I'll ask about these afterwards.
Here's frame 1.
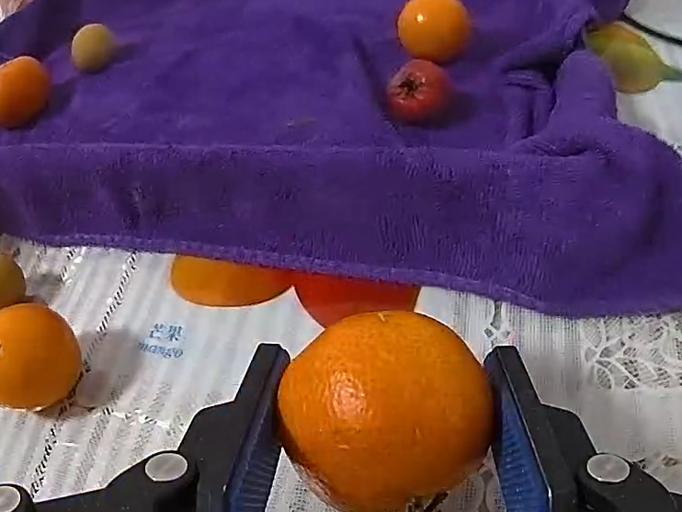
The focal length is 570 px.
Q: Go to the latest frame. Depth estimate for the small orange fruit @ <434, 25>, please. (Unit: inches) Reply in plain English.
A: By my estimate, the small orange fruit @ <434, 25> is 8.9in from the camera.
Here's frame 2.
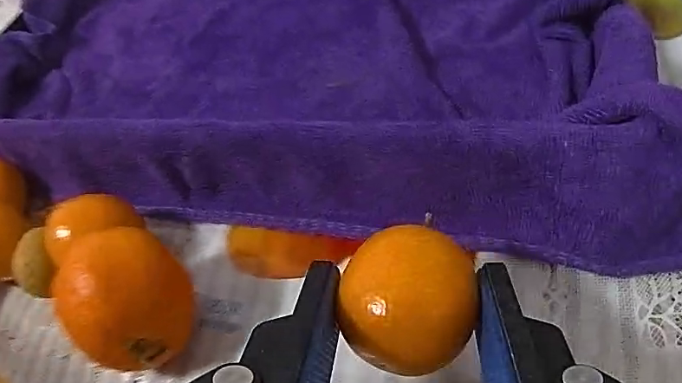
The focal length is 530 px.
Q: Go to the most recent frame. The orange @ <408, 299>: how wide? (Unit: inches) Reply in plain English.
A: Width-wise, the orange @ <408, 299> comes in at 1.1in.
